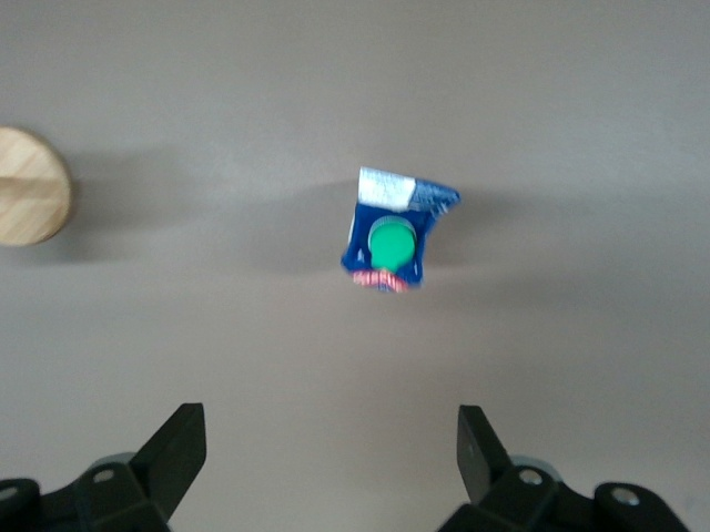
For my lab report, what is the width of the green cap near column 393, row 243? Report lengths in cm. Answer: Around 3.0 cm across.
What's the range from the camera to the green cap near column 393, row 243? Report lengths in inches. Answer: About 11.3 in from the camera.
